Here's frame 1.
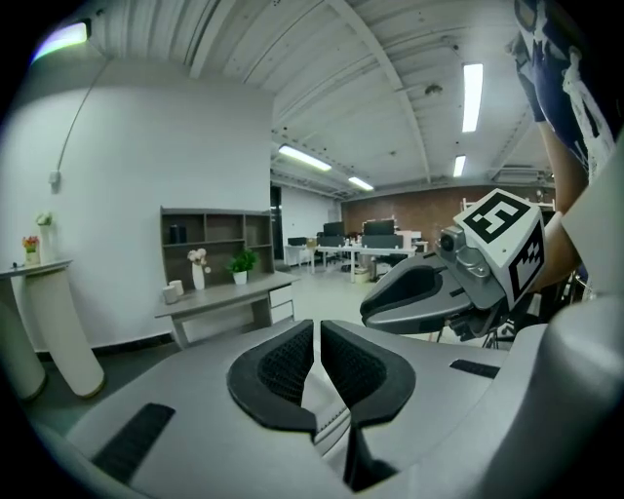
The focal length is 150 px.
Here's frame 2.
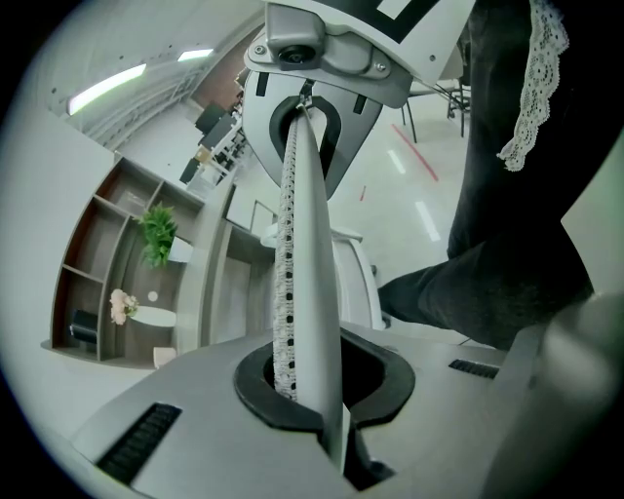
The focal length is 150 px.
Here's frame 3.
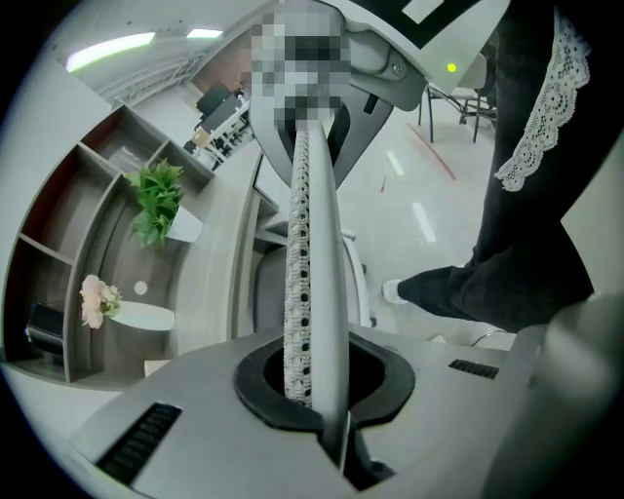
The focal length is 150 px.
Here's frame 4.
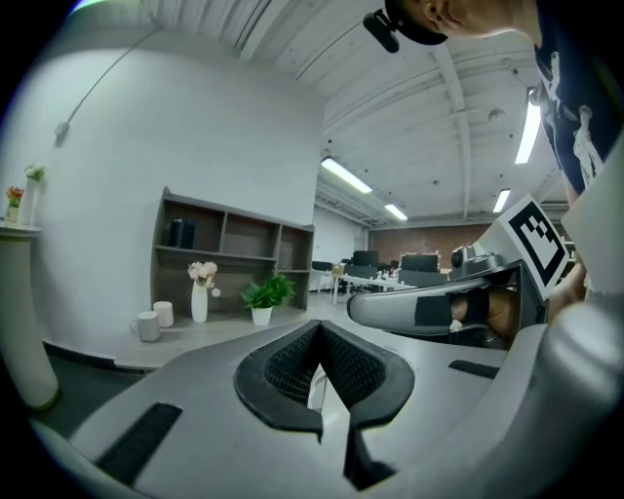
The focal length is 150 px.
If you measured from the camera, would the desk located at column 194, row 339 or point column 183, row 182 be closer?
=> the desk located at column 194, row 339
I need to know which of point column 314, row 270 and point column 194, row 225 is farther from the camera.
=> point column 314, row 270
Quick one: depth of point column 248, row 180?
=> 32.0 inches
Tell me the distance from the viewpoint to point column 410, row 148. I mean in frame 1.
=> 92.7 inches
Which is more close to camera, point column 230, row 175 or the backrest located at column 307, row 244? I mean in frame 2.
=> the backrest located at column 307, row 244
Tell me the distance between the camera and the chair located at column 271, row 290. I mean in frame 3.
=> 27.1 inches
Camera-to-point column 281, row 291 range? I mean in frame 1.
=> 41.9 inches
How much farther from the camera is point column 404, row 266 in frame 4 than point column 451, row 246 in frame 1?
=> 85.0 inches
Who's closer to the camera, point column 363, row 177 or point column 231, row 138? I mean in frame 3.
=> point column 363, row 177
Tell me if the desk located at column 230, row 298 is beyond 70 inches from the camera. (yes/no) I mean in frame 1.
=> no
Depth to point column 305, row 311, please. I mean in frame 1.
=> 75.9 inches
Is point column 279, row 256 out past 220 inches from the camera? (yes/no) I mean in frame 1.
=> no
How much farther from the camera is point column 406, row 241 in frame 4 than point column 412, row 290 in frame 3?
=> 149.7 inches
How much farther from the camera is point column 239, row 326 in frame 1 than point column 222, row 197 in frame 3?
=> 26.6 inches
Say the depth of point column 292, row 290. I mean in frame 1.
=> 44.8 inches
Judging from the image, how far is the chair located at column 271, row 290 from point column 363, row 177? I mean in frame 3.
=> 40.9 inches
